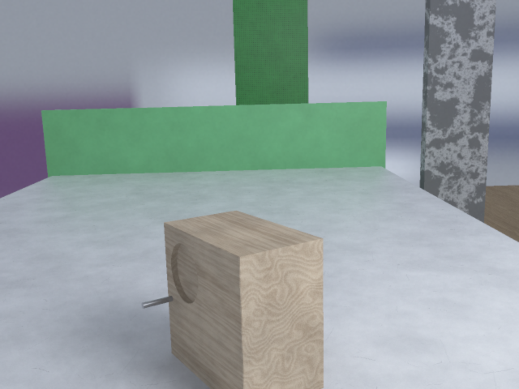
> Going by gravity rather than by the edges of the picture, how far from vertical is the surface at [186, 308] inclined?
0 deg
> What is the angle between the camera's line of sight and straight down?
79 deg
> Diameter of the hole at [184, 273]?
5 cm
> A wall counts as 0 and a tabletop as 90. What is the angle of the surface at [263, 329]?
0 deg
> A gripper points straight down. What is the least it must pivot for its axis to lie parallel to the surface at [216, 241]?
89 deg
